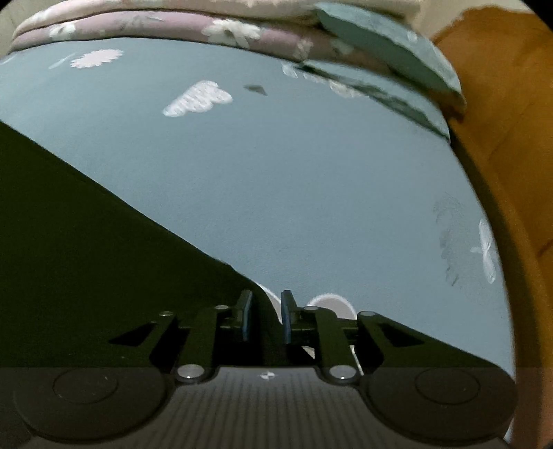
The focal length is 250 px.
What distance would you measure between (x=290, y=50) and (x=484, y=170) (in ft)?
1.847

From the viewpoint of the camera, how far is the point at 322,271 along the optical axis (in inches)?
8.91

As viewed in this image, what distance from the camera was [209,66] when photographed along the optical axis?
44.2 centimetres

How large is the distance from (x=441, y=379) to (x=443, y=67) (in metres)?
0.743

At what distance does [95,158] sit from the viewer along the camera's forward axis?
9.45 inches

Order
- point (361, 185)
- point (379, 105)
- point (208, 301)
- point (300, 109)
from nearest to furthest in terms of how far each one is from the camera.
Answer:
point (208, 301), point (361, 185), point (300, 109), point (379, 105)

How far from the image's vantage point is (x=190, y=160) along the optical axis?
267mm

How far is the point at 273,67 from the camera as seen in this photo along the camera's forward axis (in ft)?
1.675

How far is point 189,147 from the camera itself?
280 mm

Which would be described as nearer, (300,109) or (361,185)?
(361,185)

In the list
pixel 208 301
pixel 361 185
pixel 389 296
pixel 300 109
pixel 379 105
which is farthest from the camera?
pixel 379 105

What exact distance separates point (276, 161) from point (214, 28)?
0.573 metres

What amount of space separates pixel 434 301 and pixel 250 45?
2.348 ft

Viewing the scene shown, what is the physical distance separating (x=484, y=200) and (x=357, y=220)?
343mm

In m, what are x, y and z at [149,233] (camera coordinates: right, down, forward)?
(-0.085, 0.000, 0.170)

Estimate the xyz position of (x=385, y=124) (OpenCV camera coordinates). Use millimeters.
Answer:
(243, -228, 460)

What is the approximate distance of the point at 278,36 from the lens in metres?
0.542

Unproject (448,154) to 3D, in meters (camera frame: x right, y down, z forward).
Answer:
(0.427, -0.188, 0.480)

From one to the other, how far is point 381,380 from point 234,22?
80.0cm

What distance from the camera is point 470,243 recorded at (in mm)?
306

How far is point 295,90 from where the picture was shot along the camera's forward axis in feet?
1.453

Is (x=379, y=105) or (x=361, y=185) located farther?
(x=379, y=105)

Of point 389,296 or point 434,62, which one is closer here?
point 389,296
